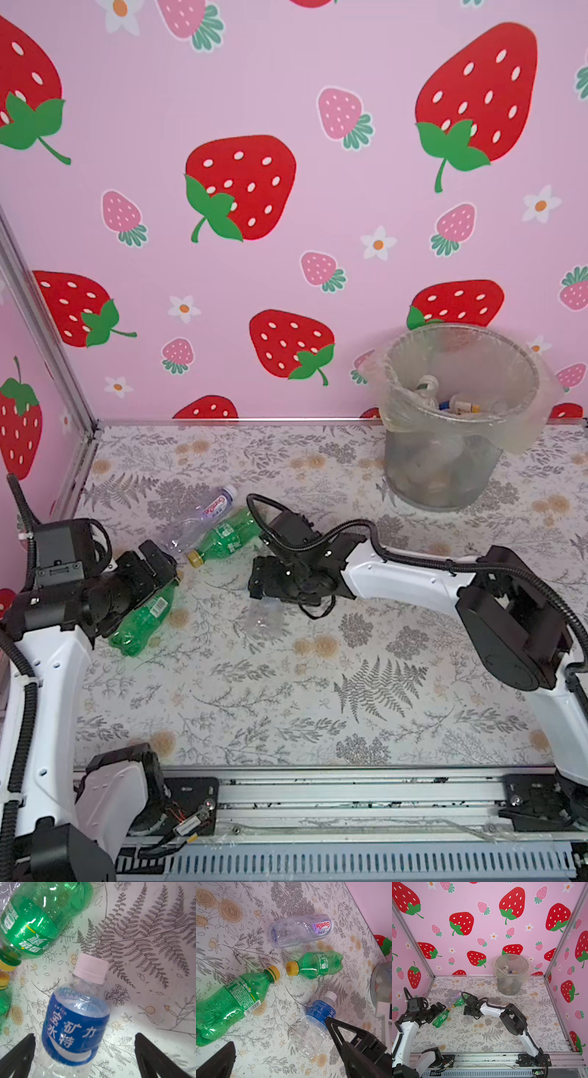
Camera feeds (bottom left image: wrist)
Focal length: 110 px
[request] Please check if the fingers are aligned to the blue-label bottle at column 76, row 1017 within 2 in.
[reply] yes
